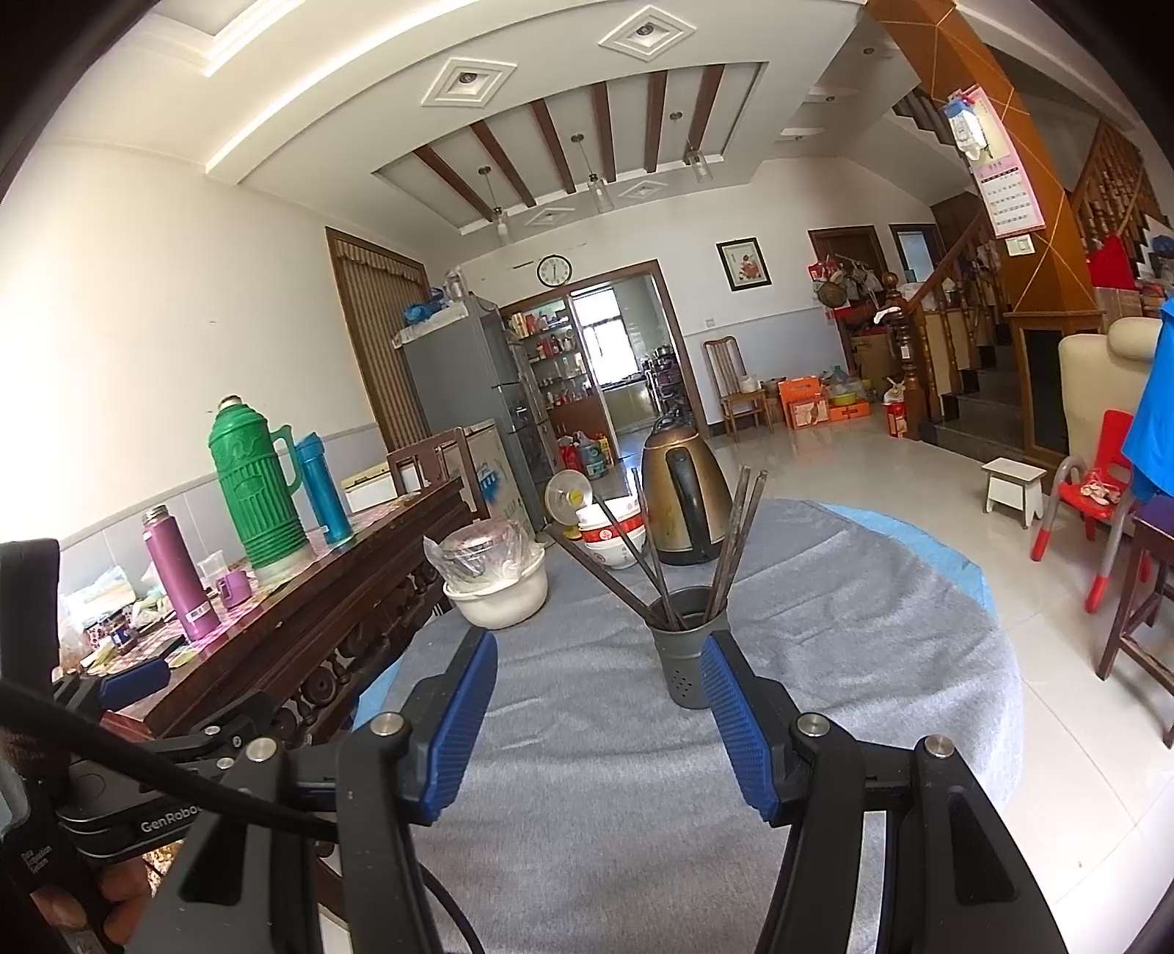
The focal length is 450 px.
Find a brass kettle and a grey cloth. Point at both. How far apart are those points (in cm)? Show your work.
Brass kettle: at (687, 492), depth: about 63.5 cm
Grey cloth: at (601, 826), depth: about 30.7 cm
Offset across the image: about 31.6 cm
Depth offset = 63.5 - 30.7 = 32.8 cm
Straight-line distance = sqrt(offset across the image^2 + depth offset^2) = sqrt(31.6^2 + 32.8^2) = 45.5 cm
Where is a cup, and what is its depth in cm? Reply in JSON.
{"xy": [679, 650], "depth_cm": 39.2}
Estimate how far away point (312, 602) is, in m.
0.572
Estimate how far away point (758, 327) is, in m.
4.330
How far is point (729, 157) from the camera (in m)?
3.099
